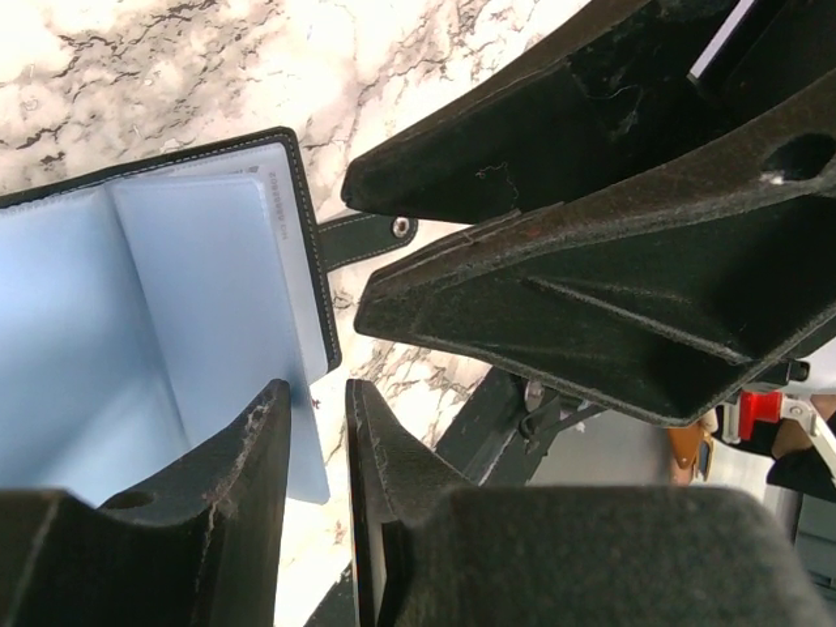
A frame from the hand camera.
How far is the card holder at <41, 327> from the end of the gripper fingers, in cm? Just the number. 8
